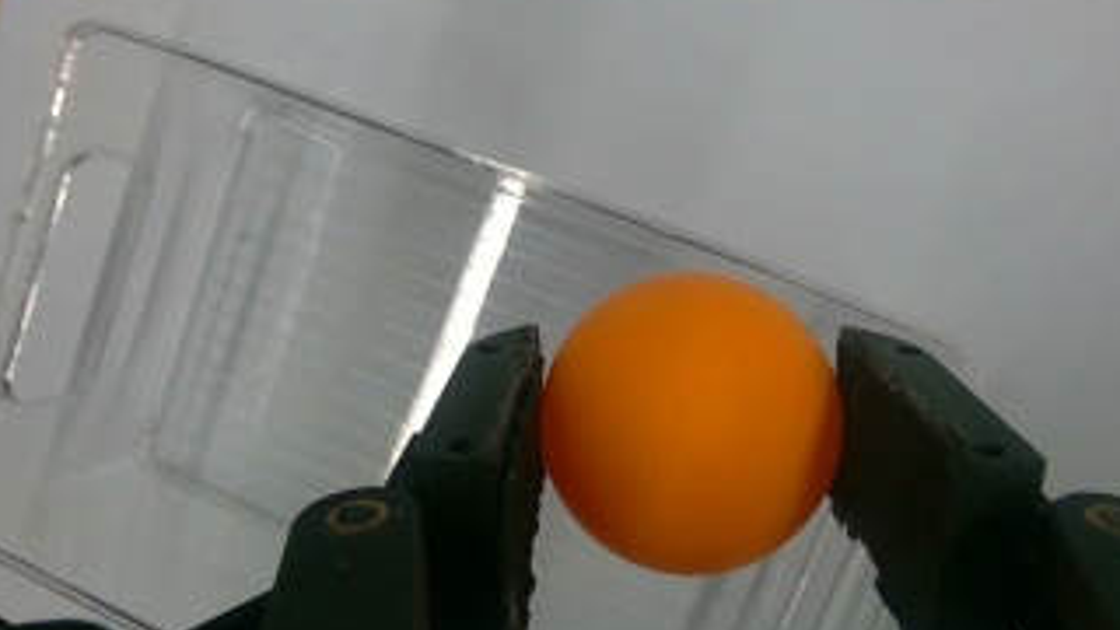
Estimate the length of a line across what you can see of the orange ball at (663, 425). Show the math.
Actual size ≈ 3.4 cm
Opposite edges: (544, 425), (841, 425)
Size in pixels = 841 - 544 = 297 px
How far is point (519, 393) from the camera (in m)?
0.085
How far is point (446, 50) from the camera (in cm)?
27.8
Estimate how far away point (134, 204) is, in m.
0.308
